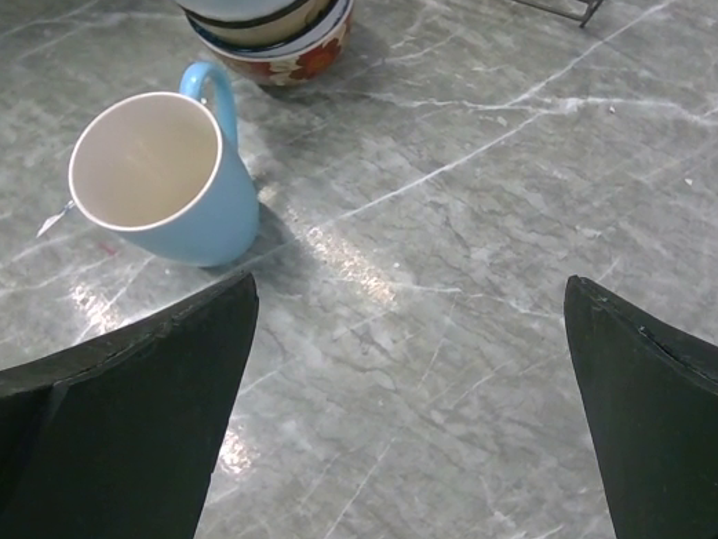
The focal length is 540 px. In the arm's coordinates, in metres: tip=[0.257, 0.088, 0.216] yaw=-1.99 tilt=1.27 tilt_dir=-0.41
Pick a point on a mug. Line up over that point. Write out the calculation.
Mug: at (160, 177)
Spot straight below the gripper: (428, 377)
Offset right in the picture ≈ -0.170 m
Offset up in the picture ≈ 0.117 m
Picture right, in the arm's axes = (cos(yaw), sin(yaw)) = (cos(-1.99), sin(-1.99)) = (-0.407, -0.913)
Picture up, in the arm's axes = (-sin(yaw), cos(yaw)) = (0.913, -0.407)
Move = offset right × picture right + offset up × picture up = -0.170 × (-0.407, -0.913) + 0.117 × (0.913, -0.407) = (0.176, 0.108) m
New position = tip + move = (0.257, 0.088) + (0.176, 0.108) = (0.433, 0.196) m
Length of the move = √(0.176² + 0.108²) = 0.206 m
Lined up already (within 0.02 m)? 0.206 ≥ 0.02, so no
